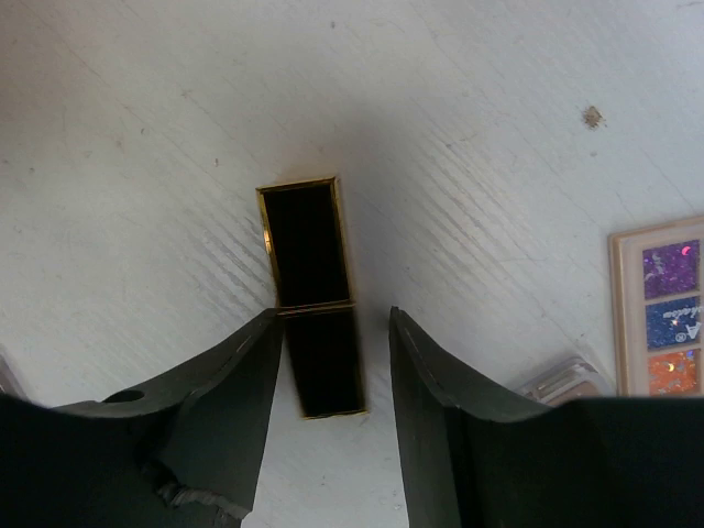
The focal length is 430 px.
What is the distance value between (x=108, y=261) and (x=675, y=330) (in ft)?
0.639

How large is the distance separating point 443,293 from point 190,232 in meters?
0.088

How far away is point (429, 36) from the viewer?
0.126m

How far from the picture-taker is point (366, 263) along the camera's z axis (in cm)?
14.5

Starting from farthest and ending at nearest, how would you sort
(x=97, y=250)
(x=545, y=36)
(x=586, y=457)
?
(x=97, y=250)
(x=545, y=36)
(x=586, y=457)

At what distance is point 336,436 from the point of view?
16.3cm

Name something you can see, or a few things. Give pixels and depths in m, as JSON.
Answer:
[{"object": "glitter palette", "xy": [660, 319], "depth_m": 0.143}, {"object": "black-and-gold lipstick", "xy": [311, 275], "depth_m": 0.145}]

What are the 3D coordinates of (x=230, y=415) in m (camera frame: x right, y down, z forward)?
(-0.026, 0.031, 0.091)

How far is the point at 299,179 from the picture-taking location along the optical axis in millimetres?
138

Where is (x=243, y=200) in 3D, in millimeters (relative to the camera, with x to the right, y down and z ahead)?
(-35, -23, 141)

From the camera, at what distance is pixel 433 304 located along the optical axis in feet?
0.487

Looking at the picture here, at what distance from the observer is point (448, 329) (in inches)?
5.93

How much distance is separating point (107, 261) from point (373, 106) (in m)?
0.103

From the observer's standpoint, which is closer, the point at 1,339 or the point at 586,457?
the point at 586,457

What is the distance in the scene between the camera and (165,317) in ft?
0.499

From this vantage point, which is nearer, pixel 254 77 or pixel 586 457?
pixel 586 457

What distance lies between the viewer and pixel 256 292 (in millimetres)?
149

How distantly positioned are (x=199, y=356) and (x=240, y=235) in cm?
5.5
